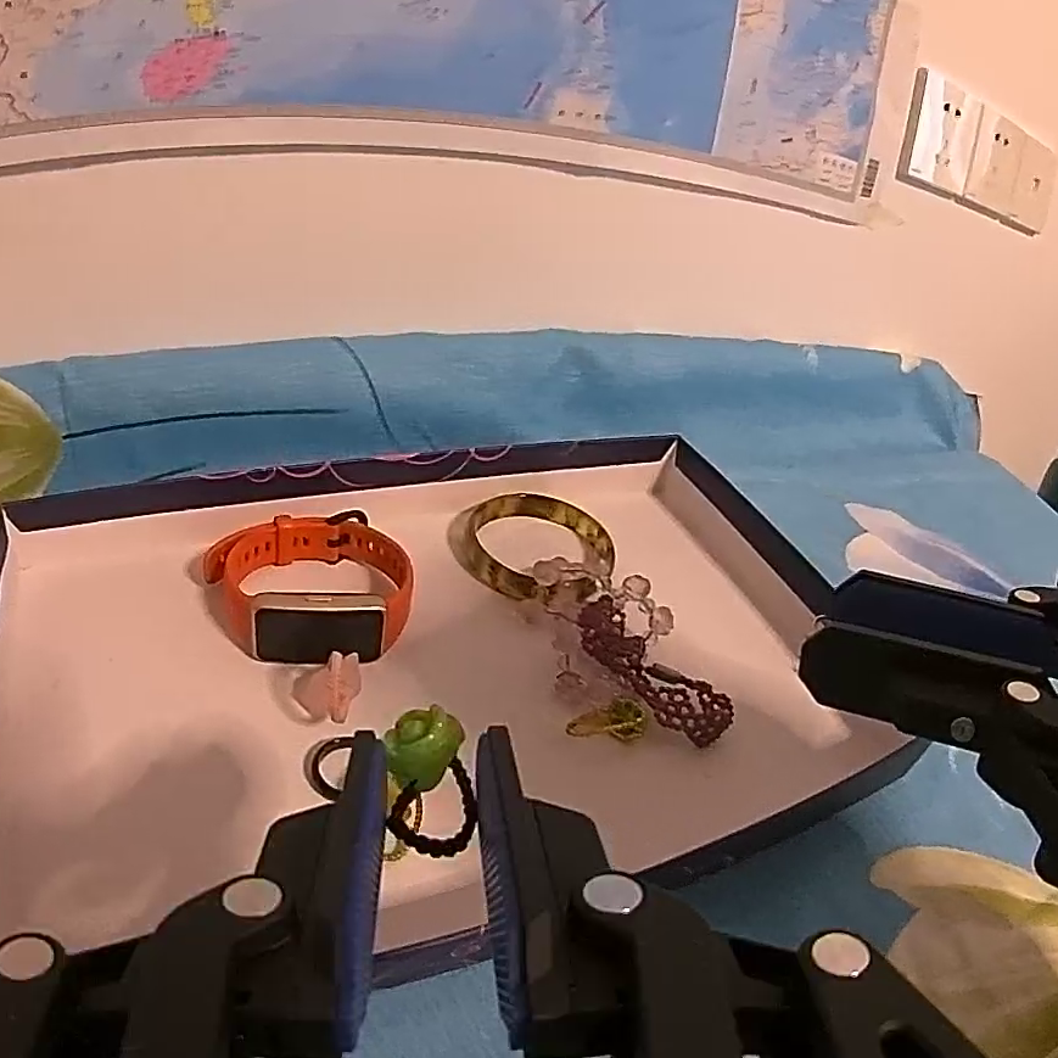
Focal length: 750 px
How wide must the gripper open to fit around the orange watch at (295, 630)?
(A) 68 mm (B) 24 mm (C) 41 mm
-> (A)
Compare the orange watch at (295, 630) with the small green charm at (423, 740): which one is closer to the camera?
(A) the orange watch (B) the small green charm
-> (B)
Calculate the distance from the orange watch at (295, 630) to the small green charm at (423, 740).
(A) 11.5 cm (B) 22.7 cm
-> (A)
